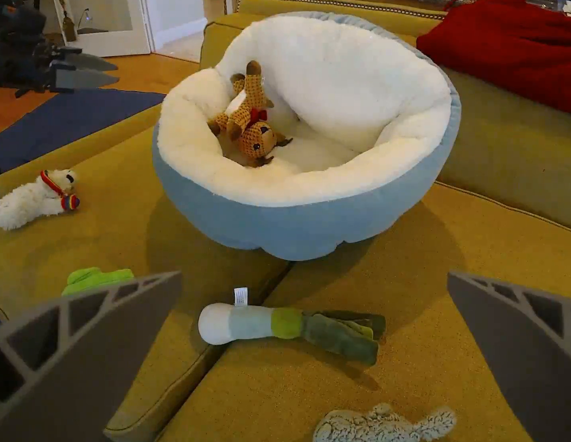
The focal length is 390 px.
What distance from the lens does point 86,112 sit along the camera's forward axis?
2.561m

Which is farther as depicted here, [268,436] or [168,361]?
[168,361]

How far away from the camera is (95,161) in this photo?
888 millimetres

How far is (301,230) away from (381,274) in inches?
7.19

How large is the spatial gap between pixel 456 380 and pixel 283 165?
0.422 m

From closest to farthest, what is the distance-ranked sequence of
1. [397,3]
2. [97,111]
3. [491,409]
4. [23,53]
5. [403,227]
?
[491,409] < [23,53] < [403,227] < [397,3] < [97,111]

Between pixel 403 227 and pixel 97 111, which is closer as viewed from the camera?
pixel 403 227

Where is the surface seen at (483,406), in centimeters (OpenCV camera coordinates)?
(23.8, 23.1, 45.0)

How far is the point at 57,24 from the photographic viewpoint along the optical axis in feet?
11.987

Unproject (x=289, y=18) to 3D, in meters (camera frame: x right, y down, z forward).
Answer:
(0.002, -0.353, 0.638)

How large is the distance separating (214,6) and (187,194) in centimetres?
428.7

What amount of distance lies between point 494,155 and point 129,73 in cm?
316.6

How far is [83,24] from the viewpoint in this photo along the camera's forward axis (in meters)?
3.466

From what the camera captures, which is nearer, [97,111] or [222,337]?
[222,337]

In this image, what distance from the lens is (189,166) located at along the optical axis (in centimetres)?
53.3

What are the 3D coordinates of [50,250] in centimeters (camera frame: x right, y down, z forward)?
(-41.0, 5.7, 67.0)

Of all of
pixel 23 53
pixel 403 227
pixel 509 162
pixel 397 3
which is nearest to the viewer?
pixel 23 53

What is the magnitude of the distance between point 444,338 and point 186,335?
36.0cm

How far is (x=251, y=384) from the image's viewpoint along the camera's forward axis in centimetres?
50.5

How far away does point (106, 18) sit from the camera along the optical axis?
3413 millimetres

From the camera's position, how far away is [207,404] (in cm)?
50.1

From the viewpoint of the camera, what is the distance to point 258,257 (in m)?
0.675

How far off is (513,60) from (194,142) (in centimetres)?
62.4
